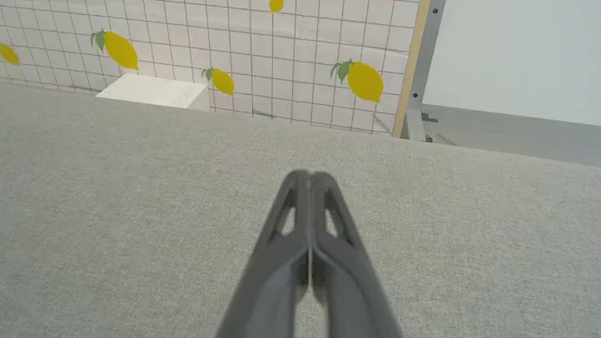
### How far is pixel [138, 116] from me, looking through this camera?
43.4 centimeters

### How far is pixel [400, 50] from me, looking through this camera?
84.9 centimeters

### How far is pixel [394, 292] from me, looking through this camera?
26.2 centimeters

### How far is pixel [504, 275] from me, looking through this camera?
27.9 centimeters

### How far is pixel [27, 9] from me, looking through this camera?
96.3 centimeters

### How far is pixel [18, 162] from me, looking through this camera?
35.1 centimeters

